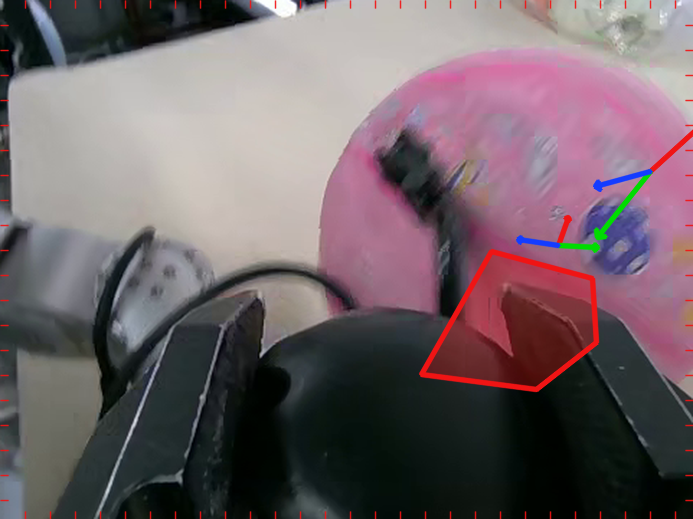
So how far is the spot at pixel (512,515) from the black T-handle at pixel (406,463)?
1.3 cm
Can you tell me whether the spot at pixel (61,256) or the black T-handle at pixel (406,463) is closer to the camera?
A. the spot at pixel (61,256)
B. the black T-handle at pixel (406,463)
B.
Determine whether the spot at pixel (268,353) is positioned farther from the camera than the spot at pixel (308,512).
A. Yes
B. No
A.
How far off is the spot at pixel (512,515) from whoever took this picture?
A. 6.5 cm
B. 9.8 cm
A.
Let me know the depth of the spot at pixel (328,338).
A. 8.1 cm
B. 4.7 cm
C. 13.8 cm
A.
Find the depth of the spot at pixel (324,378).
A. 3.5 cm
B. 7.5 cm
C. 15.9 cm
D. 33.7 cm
B.
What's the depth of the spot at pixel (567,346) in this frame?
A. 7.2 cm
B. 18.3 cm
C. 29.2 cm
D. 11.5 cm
A.
